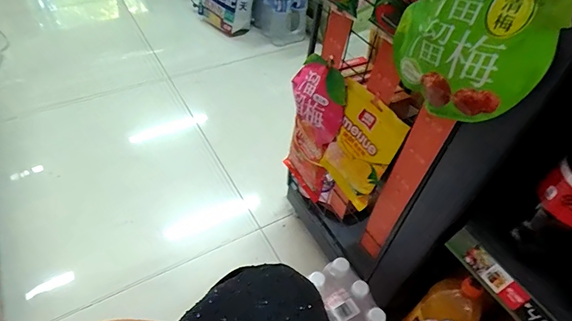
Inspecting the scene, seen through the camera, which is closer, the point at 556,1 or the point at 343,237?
the point at 556,1

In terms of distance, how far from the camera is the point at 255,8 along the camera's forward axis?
5.770 feet

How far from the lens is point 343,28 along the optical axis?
579mm

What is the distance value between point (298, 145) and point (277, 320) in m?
0.505

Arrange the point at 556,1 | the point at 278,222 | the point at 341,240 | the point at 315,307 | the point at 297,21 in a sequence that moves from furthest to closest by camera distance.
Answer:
the point at 297,21 → the point at 278,222 → the point at 341,240 → the point at 315,307 → the point at 556,1

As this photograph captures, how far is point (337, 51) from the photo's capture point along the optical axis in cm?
62.2

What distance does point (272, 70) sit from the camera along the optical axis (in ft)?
5.550

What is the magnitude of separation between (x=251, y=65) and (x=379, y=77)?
45.85 inches

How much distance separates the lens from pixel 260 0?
1721mm

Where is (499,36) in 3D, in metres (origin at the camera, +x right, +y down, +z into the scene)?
(0.203, -0.118, 0.352)

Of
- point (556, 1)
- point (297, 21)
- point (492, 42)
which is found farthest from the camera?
point (297, 21)

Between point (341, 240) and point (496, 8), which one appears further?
point (341, 240)

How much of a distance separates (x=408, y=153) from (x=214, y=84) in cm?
120.3

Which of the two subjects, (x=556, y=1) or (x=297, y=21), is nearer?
(x=556, y=1)

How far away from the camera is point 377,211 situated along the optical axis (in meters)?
0.696

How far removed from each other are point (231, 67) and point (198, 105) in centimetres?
23.8

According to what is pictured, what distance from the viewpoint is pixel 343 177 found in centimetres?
69.3

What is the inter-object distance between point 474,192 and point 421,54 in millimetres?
197

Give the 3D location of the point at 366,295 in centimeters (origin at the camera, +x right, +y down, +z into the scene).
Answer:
(15.6, 26.0, 71.3)

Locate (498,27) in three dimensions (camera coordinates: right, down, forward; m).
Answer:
(0.201, -0.126, 0.351)

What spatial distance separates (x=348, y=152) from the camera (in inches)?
26.05

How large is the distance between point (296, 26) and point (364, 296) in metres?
1.283

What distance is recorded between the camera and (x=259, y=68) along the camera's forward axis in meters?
1.668
